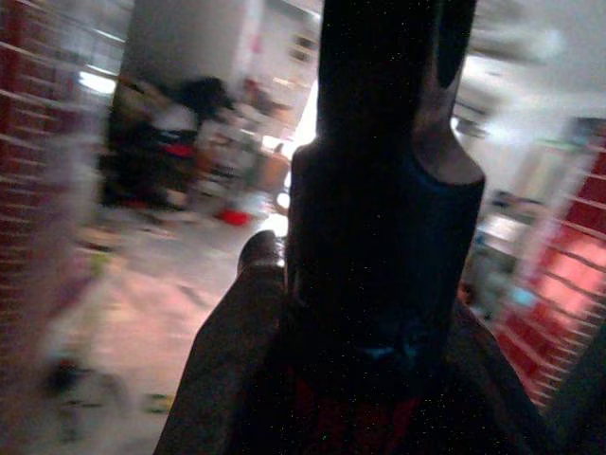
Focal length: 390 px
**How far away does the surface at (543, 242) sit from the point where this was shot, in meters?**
0.813 m

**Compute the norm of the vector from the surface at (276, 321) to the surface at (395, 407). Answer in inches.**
0.9 in

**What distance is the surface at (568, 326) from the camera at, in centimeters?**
69.9 cm

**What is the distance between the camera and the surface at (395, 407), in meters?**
0.058 m

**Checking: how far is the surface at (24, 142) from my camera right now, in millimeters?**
458 mm

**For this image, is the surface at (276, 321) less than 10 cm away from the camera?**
Yes

